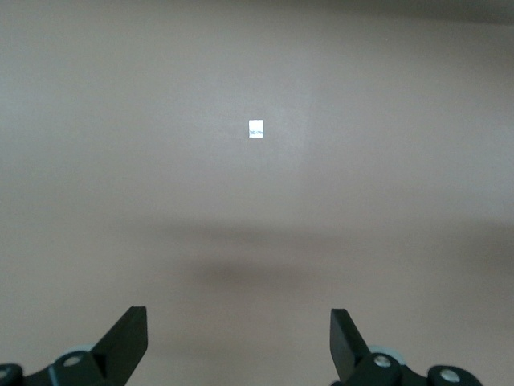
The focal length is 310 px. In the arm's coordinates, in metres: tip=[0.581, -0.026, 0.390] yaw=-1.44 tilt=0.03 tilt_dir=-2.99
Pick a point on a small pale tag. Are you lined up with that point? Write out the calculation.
Small pale tag: at (257, 128)
Where the gripper would land: (253, 204)
Gap right in the picture ≈ 0.009 m
Gap up in the picture ≈ 0.134 m
Picture right, in the arm's axes = (cos(yaw), sin(yaw)) = (cos(-1.44), sin(-1.44)) = (0.130, -0.991)
Picture up, in the arm's axes = (-sin(yaw), cos(yaw)) = (0.991, 0.130)
Move = gap right · picture right + gap up · picture up = 0.009 · (0.130, -0.991) + 0.134 · (0.991, 0.130) = (0.134, 0.009) m
New position = tip + move = (0.581, -0.026) + (0.134, 0.009) = (0.715, -0.017) m
Distance to move = √(0.134² + 0.009²) = 0.134 m
Lined up (within 0.02 m)? 0.134 ≥ 0.02, so no
